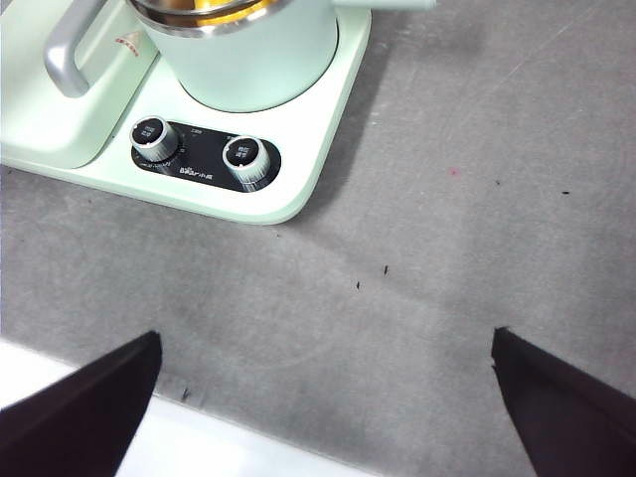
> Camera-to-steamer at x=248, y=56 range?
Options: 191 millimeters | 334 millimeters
334 millimeters
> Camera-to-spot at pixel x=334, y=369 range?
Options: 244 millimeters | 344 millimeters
344 millimeters
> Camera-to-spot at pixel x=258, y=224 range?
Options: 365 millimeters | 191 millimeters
365 millimeters
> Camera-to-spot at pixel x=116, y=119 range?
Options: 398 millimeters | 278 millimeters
398 millimeters
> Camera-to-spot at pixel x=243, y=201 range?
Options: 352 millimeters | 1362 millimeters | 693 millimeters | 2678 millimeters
352 millimeters
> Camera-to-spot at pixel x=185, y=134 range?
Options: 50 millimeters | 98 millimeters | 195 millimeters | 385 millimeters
385 millimeters
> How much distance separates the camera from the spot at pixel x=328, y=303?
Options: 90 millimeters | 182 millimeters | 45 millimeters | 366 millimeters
366 millimeters
